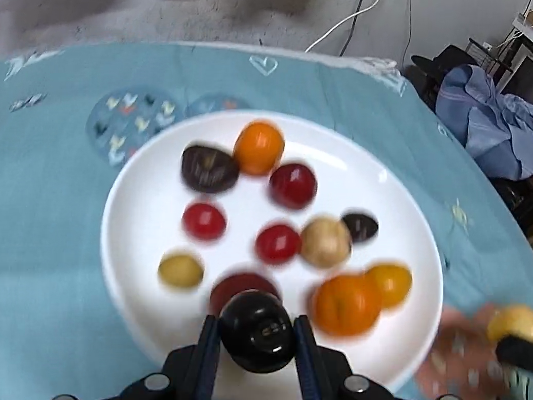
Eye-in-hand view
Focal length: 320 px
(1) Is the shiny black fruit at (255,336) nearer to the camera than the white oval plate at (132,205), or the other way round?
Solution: shiny black fruit
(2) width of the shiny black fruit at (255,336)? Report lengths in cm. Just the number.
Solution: 2.6
